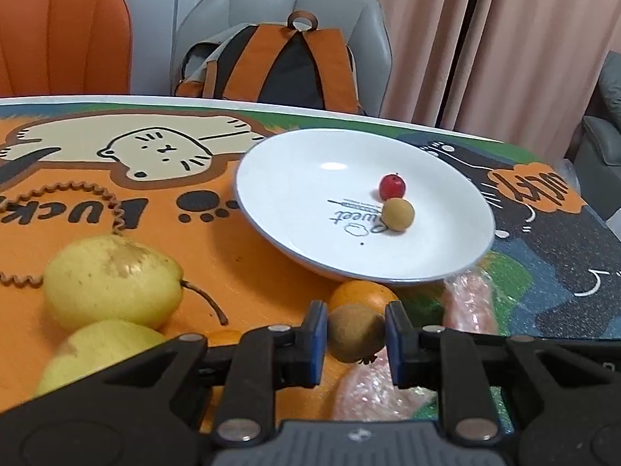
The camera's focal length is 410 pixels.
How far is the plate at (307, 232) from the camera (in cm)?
31.3
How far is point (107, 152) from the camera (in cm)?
35.3
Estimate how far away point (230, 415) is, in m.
0.063
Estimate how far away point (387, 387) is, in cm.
19.5
